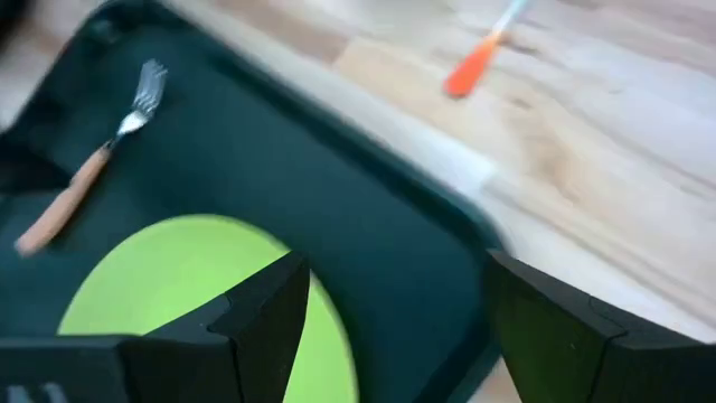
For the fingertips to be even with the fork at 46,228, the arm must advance 8 inches.
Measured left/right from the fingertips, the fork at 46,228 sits 12 inches left.
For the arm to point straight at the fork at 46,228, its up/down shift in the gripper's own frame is 3 inches down.
